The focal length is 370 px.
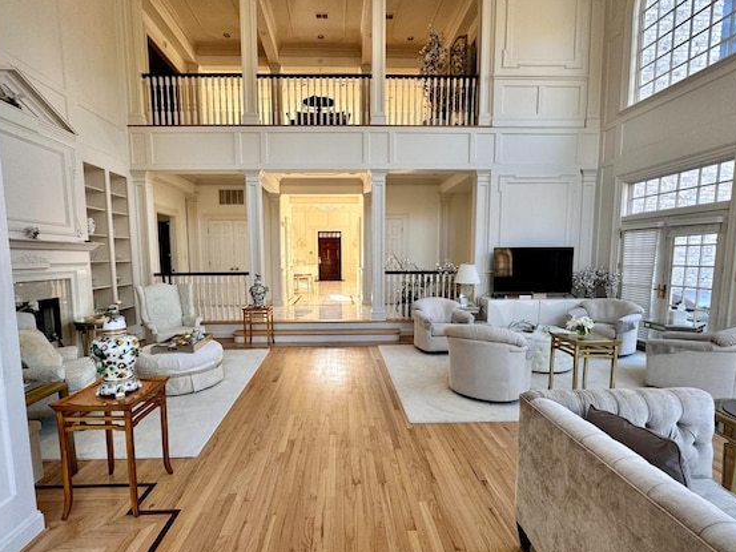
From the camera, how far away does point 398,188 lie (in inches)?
351

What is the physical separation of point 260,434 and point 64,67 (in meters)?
5.13

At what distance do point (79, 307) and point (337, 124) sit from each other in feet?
15.3

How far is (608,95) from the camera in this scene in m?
6.39

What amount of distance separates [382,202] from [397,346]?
2.46m

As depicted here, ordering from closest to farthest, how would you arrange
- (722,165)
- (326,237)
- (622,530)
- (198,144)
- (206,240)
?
1. (622,530)
2. (722,165)
3. (198,144)
4. (206,240)
5. (326,237)

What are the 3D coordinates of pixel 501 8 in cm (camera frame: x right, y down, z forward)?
(210, -425, 625)

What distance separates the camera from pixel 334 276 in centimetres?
1589

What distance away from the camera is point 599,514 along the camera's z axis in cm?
122

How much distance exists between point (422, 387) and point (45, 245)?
172 inches

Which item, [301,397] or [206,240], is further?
[206,240]

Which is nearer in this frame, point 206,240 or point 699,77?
point 699,77

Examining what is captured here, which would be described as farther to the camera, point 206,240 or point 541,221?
point 206,240

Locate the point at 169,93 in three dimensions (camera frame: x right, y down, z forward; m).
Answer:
(-3.35, -3.05, 6.22)

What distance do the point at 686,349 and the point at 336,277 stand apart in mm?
12991

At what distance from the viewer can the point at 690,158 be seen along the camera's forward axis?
193 inches

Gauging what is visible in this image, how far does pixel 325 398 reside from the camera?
146 inches

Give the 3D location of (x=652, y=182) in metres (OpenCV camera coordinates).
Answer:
(4.10, -1.33, 5.67)

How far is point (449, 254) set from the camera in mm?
9097

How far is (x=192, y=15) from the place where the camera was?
7308mm

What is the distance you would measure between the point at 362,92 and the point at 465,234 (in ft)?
13.3

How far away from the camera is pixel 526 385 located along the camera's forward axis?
3654 millimetres

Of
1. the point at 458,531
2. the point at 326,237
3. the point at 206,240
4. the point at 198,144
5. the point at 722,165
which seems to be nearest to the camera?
the point at 458,531
